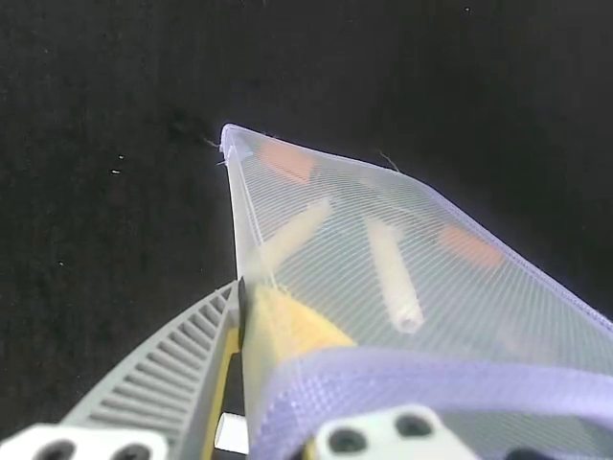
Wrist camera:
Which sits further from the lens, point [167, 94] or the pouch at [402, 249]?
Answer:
point [167, 94]
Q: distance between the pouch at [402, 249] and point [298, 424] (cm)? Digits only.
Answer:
13.9
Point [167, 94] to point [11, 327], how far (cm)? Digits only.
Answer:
17.8
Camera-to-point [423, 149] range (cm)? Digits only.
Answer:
32.1
